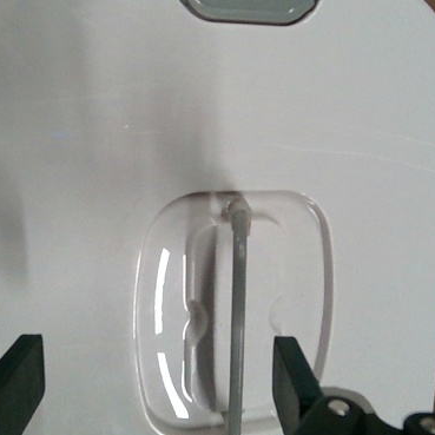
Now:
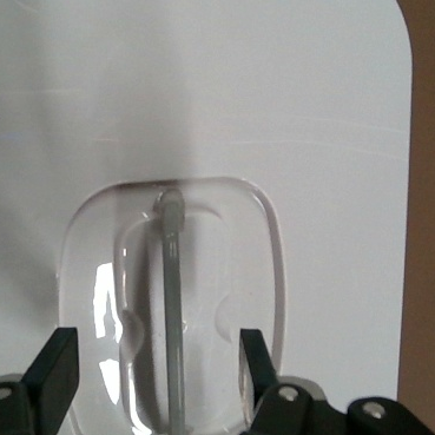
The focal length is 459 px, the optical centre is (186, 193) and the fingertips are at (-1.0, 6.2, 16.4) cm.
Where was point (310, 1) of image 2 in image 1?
[370, 38]
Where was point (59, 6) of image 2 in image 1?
[155, 42]
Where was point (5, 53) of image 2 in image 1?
[107, 82]
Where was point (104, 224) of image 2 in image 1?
[179, 226]
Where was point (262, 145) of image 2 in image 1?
[320, 163]
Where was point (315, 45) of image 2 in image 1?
[372, 75]
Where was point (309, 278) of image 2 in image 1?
[356, 286]
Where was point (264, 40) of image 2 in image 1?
[327, 71]
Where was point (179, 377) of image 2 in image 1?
[238, 363]
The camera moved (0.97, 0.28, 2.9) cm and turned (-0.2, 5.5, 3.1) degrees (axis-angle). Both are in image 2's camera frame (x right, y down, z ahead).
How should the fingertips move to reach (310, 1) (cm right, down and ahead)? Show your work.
Match in image 1: (370, 38)
Lens distortion: small
With the camera's turn undone = (370, 38) rotated by (0.2, -5.5, -3.1) degrees = (313, 33)
Disparity in y = 33 - 1 = 32 px
Pixels from centre = 33 - 193 = -160 px
Depth = (focal length * move down - pixels from centre * move ahead) / disparity = (459 * 0.28 - (-160) * 2.9) / 32 = (128.52 - (-464)) / 32 = 592.52 / 32 = 18.5 cm
Right of the camera = (x - centre x) * depth / focal length = (310 - 186) * 18.5 / 459 = 5.0 cm
Down from the camera = (y - centre y) * depth / focal length = (1 - 193) * 18.5 / 459 = -7.7 cm
Offset = (right, down, depth) - fingertips = (5.0, -7.7, 18.5) - (-1.0, 6.2, 16.4) = (6.0, -13.9, 2.1) cm
Is that point where the fingertips would close? no
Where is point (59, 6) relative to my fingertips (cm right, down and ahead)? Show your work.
Match in image 1: (155, 42)
Lens distortion: small
With the camera's turn undone = (155, 42) rotated by (0.2, -5.5, -3.1) degrees = (102, 42)
Disparity in x = 102 - 59 = 43 px
Pixels from centre = 102 - 186 = -84 px
Depth = (focal length * move right - pixels from centre * move ahead) / disparity = (459 * 0.97 - (-84) * 2.9) / 43 = (445.23 - (-243.6)) / 43 = 688.83 / 43 = 16.0 cm
Right of the camera = (x - centre x) * depth / focal length = (59 - 186) * 16.0 / 459 = -4.4 cm
Down from the camera = (y - centre y) * depth / focal length = (6 - 193) * 16.0 / 459 = -6.5 cm
Offset = (right, down, depth) - fingertips = (-4.4, -6.5, 16.0) - (-1.0, 6.2, 16.4) = (-3.4, -12.7, -0.4) cm
Is that point where the fingertips would close? no
